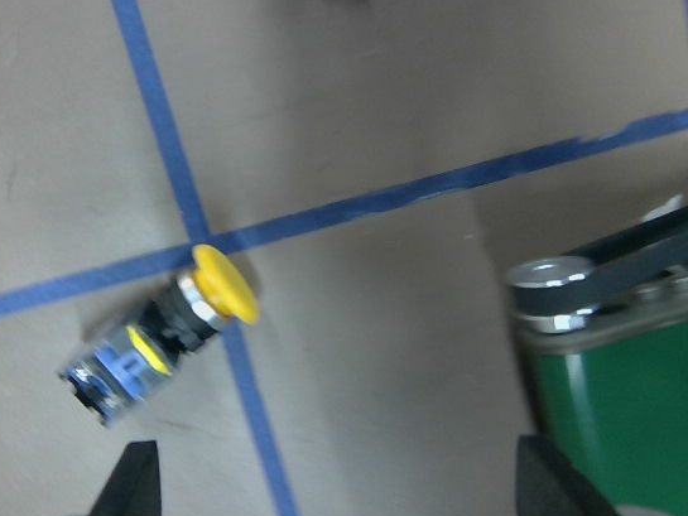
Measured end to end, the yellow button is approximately 38 millimeters.
